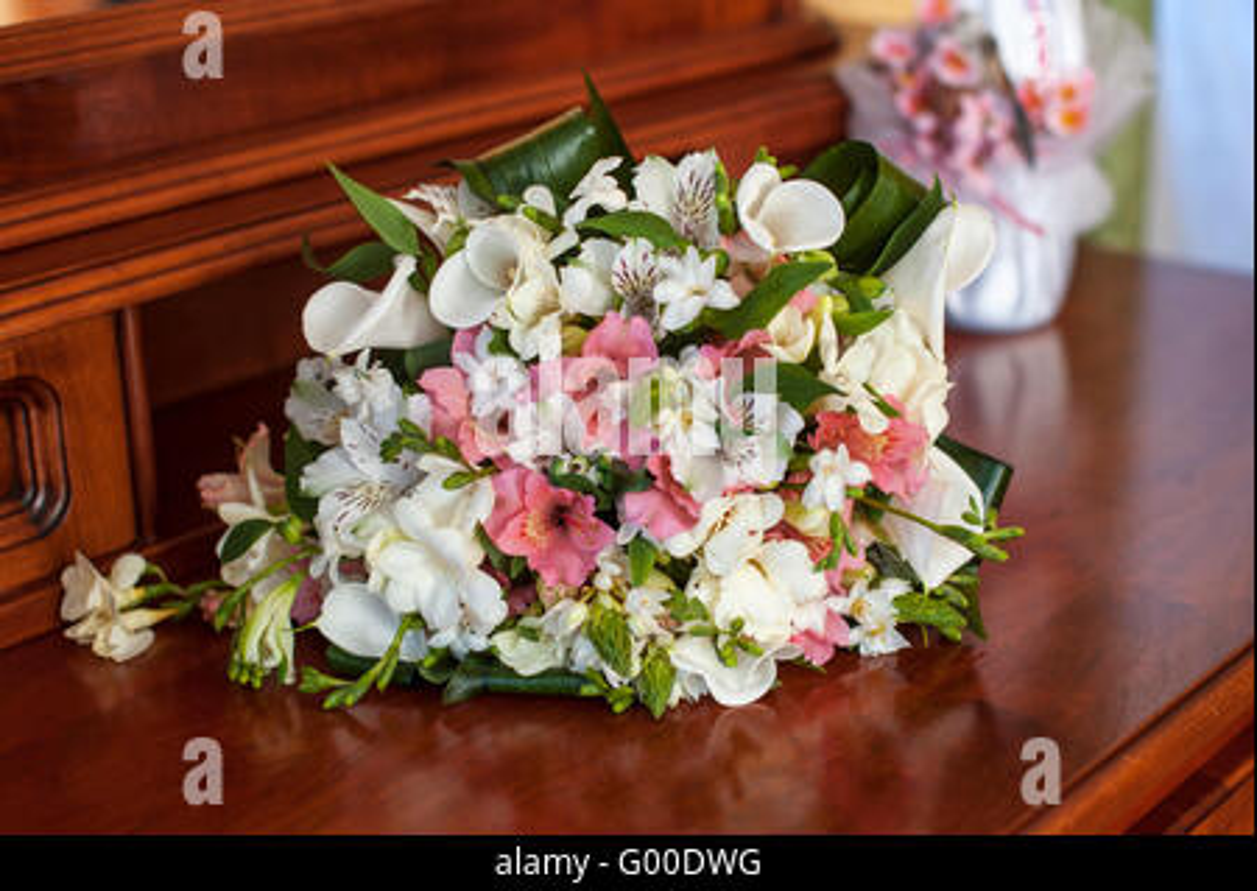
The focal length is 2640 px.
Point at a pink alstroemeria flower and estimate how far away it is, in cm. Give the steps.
Position in the image: (546, 526)
Edge pixels: (495, 484), (596, 565)
Size in the image = sqrt((596 - 495)^2 + (565 - 484)^2) = 129 px
Physical size ≈ 5.2 cm
Distance = focal length * physical size / size in the image = 2640 * 5.2 / 129 = 106.4 cm
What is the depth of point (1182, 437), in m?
1.40
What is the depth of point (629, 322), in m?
1.05
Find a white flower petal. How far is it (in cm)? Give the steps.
Position in the image: (937, 509)
Edge pixels: (925, 585), (948, 456)
Size in the image = sqrt((948 - 925)^2 + (585 - 456)^2) = 131 px
Physical size ≈ 5.4 cm
Distance = focal length * physical size / size in the image = 2640 * 5.4 / 131 = 108.8 cm
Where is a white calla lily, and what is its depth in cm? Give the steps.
Position in the image: (942, 266)
Edge pixels: (914, 319), (976, 205)
Size in the image = sqrt((976 - 914)^2 + (319 - 205)^2) = 130 px
Physical size ≈ 5.4 cm
Distance = focal length * physical size / size in the image = 2640 * 5.4 / 130 = 109.7 cm
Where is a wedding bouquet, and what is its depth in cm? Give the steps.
Position in the image: (607, 437)
Edge pixels: (71, 579), (942, 344)
Size in the image = sqrt((942 - 71)^2 + (579 - 344)^2) = 902 px
Physical size ≈ 36.5 cm
Distance = focal length * physical size / size in the image = 2640 * 36.5 / 902 = 106.8 cm
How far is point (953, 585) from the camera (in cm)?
114.1
